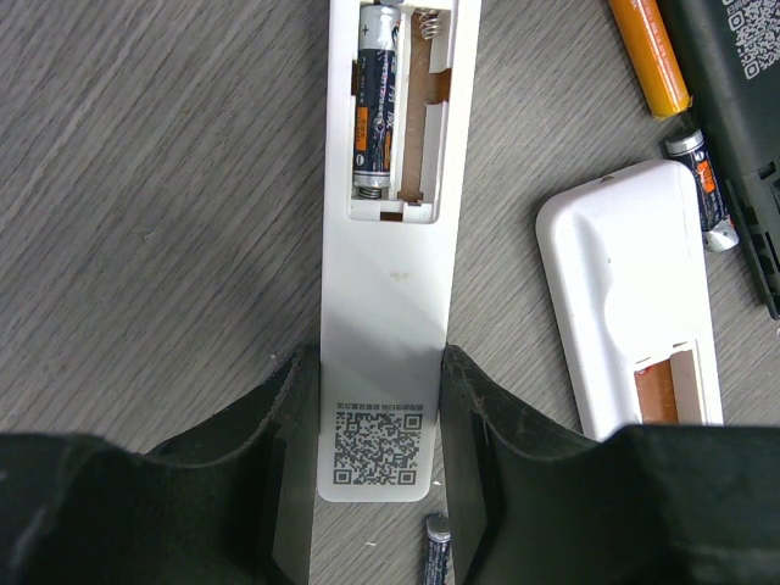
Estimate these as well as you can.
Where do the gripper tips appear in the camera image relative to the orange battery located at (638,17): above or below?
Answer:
below
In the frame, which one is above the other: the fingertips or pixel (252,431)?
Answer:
the fingertips
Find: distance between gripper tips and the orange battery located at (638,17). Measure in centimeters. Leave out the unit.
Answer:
12.1
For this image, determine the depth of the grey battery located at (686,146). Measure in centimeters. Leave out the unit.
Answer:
14.5
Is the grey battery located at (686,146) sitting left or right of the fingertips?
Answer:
right
